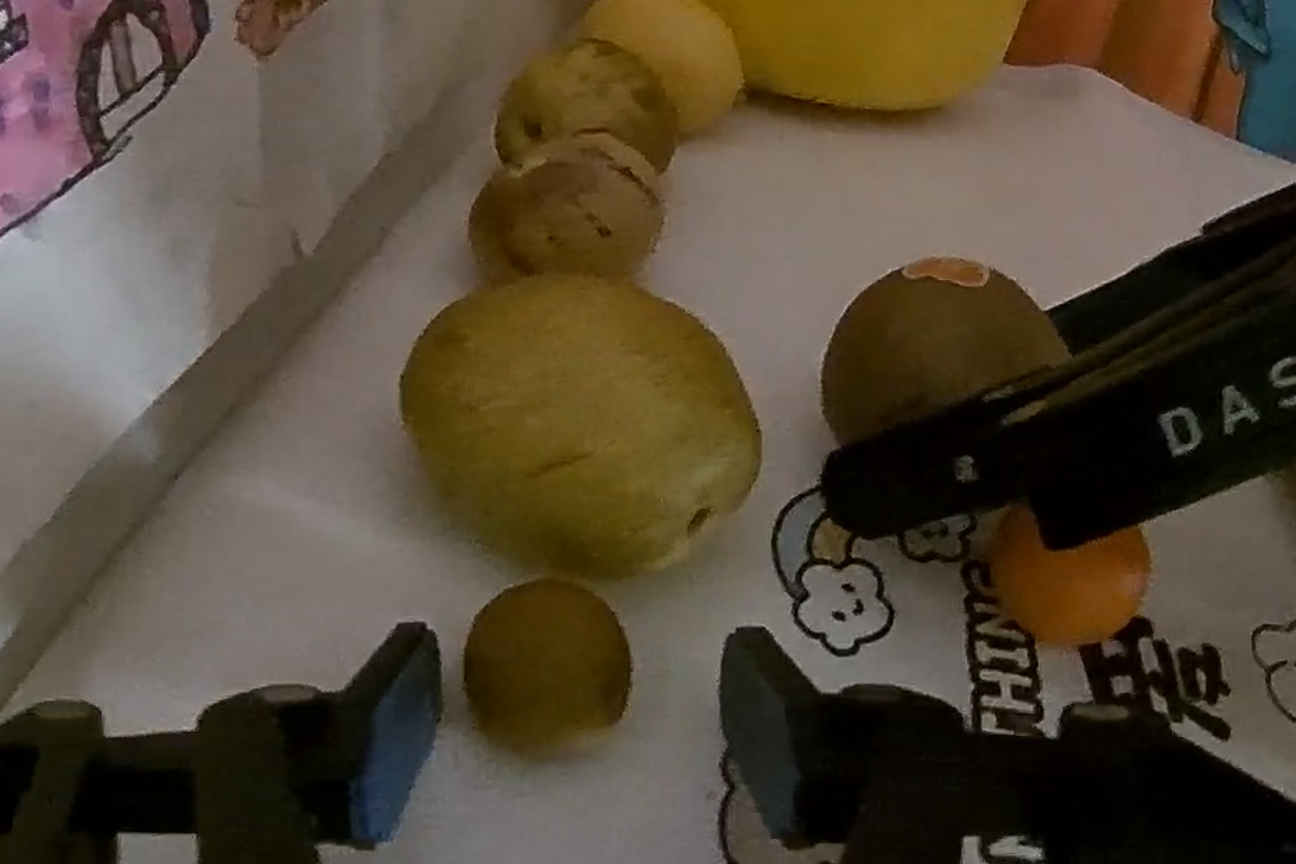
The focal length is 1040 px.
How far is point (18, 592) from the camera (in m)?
0.155
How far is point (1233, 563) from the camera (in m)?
0.211
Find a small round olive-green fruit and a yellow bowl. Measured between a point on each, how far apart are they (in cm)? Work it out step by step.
Small round olive-green fruit: at (551, 655), depth ≈ 15.1 cm
Yellow bowl: at (852, 2), depth ≈ 35.4 cm
Gap in the image plane ≈ 21.3 cm
Depth gap = 35.4 - 15.1 = 20.3 cm
Straight-line distance = sqrt(gap in the image plane^2 + depth gap^2) = sqrt(21.3^2 + 20.3^2) = 29.4 cm
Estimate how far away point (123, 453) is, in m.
0.182
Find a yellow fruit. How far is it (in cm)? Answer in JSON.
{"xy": [666, 27], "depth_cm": 34.4}
